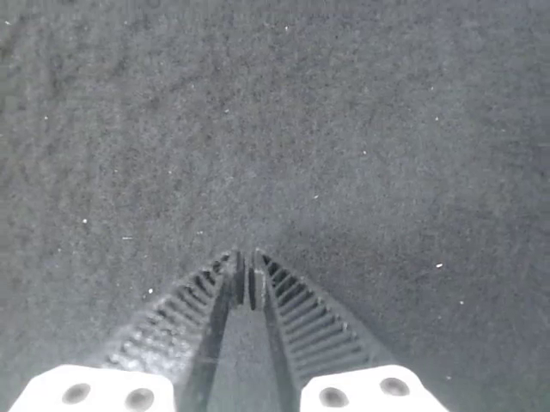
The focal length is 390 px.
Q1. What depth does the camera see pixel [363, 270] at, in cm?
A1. 13.7 cm

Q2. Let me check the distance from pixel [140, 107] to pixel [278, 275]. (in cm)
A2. 8.6 cm

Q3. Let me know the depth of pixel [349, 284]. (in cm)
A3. 13.7 cm

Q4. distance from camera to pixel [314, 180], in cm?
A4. 14.1 cm

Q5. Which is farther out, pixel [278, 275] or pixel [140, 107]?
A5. Pixel [140, 107]

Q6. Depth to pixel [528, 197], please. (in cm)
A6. 13.3 cm

